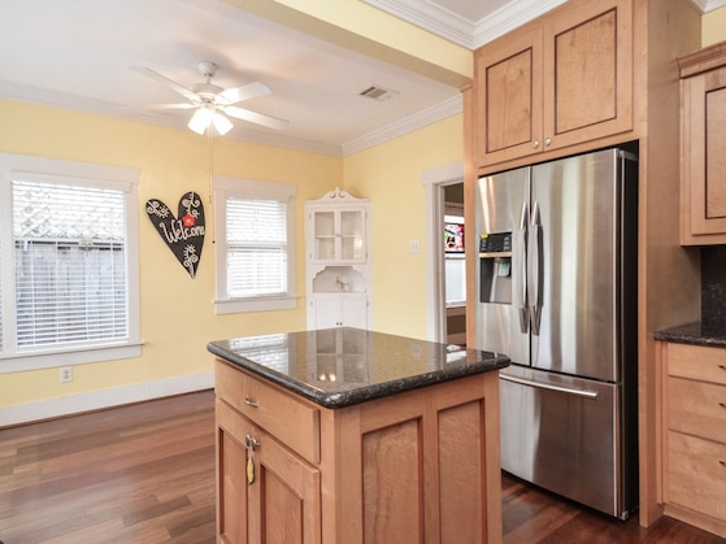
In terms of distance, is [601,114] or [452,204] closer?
[601,114]

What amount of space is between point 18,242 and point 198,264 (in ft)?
4.41

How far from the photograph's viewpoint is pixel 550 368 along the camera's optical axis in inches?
84.5

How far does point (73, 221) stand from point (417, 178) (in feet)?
9.83

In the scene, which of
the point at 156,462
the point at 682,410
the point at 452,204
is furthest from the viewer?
the point at 452,204

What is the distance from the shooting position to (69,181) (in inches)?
140

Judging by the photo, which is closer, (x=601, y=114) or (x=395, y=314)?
(x=601, y=114)

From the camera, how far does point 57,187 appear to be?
11.6 feet

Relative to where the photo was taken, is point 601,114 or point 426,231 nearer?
point 601,114

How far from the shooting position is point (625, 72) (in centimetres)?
191

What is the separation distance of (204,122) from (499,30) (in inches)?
78.2

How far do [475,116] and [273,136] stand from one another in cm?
256

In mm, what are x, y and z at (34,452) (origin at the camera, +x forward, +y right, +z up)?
(2892, -2190, -1204)

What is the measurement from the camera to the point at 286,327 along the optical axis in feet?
15.5

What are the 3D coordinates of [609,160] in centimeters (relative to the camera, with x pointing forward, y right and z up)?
(190, 111, 50)

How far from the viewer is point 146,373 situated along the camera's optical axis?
12.8 ft

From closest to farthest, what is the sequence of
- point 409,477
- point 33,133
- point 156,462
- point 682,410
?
point 409,477 → point 682,410 → point 156,462 → point 33,133

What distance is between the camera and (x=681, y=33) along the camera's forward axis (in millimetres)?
2067

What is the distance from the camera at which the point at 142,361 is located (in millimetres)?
3880

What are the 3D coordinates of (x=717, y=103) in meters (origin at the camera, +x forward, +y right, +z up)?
(1.99, 1.67, 0.80)

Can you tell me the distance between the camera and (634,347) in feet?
6.47

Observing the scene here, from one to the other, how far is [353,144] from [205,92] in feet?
7.38

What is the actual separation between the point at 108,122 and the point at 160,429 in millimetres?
2599
